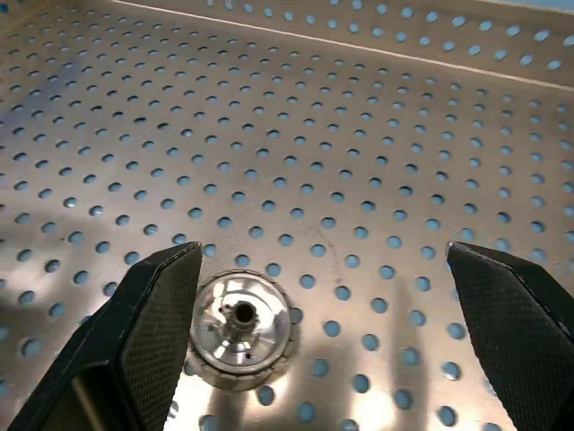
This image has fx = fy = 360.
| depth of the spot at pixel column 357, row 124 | 20.3 cm |
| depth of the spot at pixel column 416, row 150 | 19.5 cm |
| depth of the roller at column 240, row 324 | 11.8 cm |
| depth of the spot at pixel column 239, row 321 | 11.9 cm |
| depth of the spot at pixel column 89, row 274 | 15.5 cm |
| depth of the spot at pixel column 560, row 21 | 20.0 cm |
